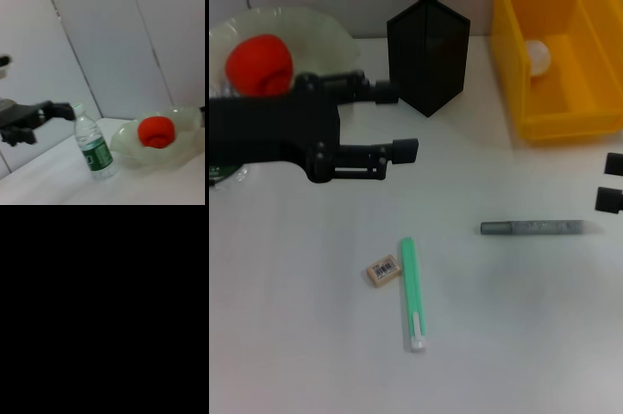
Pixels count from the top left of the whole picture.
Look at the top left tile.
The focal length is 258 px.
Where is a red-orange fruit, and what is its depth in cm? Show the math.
Pixel: (156, 132)
Edge pixels: (137, 132), (174, 132)
Apparent size = 174 − 137 = 37 px
Actual size ≈ 8.4 cm
Depth = focal length × actual size ÷ apparent size = 258 × 8.4 ÷ 37 = 58.6 cm
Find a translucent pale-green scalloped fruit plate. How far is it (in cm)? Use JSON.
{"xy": [187, 145], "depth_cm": 53.5}
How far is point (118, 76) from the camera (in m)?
0.840
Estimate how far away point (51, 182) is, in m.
0.700
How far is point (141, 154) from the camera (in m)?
0.549
